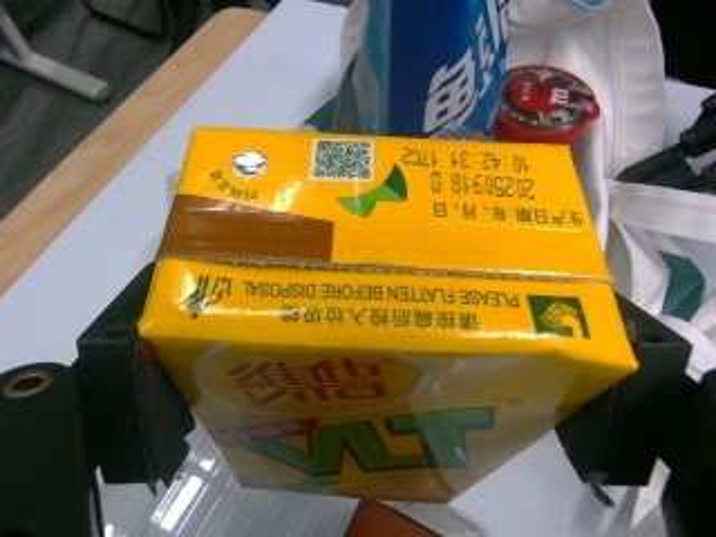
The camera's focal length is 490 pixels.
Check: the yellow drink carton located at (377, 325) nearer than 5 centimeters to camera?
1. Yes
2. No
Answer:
2
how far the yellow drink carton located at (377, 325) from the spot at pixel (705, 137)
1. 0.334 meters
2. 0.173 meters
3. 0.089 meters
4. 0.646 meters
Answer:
1
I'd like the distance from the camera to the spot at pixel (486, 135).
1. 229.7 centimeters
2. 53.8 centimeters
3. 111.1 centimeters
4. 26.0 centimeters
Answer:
4
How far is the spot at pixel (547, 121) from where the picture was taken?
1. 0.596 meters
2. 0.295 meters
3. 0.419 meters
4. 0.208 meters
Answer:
2
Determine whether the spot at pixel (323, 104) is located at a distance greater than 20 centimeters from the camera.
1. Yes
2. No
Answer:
1
